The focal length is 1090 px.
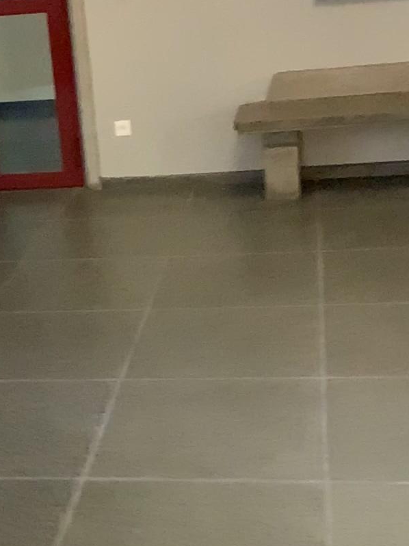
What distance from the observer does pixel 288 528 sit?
9.19ft

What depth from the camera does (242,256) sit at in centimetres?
480

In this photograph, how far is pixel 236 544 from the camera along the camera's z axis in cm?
275

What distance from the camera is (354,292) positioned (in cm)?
430

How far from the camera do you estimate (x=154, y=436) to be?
3311mm

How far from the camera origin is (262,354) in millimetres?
3821

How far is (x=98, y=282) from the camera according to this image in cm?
464
